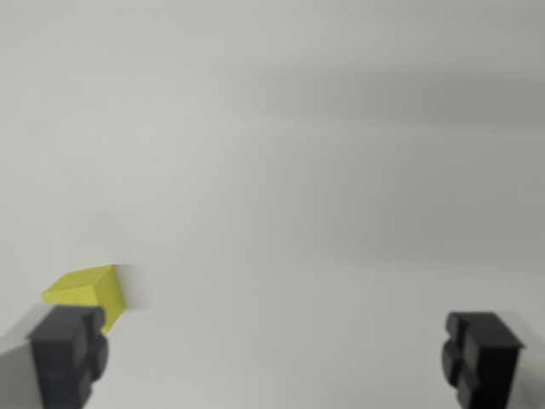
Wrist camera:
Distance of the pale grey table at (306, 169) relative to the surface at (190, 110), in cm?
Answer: 13 centimetres
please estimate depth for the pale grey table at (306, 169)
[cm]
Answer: 45 centimetres
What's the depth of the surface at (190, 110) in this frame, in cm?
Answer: 43 centimetres
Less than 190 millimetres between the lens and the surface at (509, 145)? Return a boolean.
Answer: false
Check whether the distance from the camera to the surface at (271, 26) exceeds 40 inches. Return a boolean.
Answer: false
